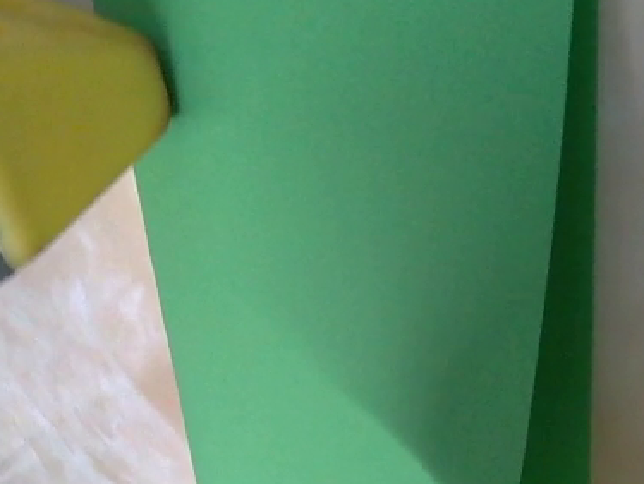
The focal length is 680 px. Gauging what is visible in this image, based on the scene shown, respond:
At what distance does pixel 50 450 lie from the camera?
0.800ft

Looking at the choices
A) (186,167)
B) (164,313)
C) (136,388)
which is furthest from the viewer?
(136,388)

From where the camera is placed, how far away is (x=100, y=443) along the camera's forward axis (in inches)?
8.21

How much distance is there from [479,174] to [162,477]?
0.14m

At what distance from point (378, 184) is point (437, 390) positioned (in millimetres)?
32

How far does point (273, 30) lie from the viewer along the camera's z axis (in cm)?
10.4

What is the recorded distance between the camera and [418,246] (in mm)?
96

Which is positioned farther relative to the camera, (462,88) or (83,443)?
(83,443)

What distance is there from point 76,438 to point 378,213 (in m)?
0.17

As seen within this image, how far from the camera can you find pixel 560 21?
73 millimetres

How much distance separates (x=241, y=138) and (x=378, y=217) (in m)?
0.03

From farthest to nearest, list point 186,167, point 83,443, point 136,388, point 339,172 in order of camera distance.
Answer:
point 83,443 → point 136,388 → point 186,167 → point 339,172

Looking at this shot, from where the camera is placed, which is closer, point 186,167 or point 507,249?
point 507,249

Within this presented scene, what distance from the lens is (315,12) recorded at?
9.8 cm

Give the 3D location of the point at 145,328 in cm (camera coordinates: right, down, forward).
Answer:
(-4.2, 2.1, 16.3)

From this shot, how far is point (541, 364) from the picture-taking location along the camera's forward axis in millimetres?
87

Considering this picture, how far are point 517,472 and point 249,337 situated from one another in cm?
5.9

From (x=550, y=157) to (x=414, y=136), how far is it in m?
0.02

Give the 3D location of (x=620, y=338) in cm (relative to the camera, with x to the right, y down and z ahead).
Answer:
(3.6, 1.2, 7.9)

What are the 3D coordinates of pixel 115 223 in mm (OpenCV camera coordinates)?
(-46, -4, 158)

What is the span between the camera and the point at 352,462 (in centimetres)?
12.1

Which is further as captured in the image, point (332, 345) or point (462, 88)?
point (332, 345)

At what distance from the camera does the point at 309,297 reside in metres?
0.12
